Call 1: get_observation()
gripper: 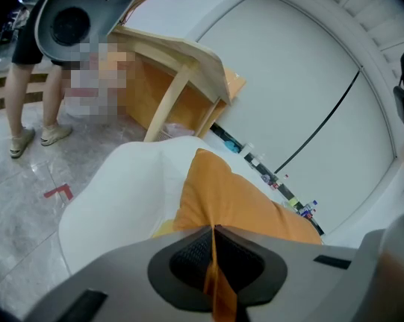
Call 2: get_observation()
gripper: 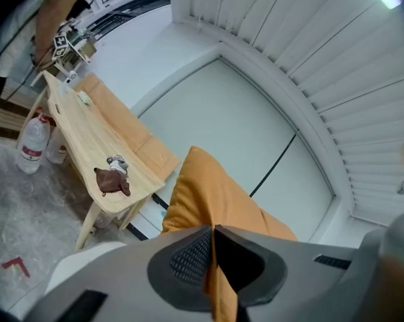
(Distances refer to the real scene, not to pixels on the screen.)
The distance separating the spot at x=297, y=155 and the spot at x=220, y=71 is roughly 1.746 metres.
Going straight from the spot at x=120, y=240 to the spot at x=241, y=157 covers 1.689 metres.
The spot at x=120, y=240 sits 0.902 metres from the camera.
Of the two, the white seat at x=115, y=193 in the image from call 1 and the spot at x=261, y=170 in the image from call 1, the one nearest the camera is the white seat at x=115, y=193 in the image from call 1.
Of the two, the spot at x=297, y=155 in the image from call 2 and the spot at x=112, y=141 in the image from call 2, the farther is the spot at x=297, y=155 in the image from call 2.
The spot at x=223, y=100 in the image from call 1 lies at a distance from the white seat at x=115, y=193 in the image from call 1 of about 1.038 metres.
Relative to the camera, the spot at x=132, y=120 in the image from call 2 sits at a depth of 1.078 metres.
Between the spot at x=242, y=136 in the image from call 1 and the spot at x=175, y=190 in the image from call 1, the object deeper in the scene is the spot at x=242, y=136 in the image from call 1.
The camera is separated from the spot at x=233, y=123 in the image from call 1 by 1.183 metres.
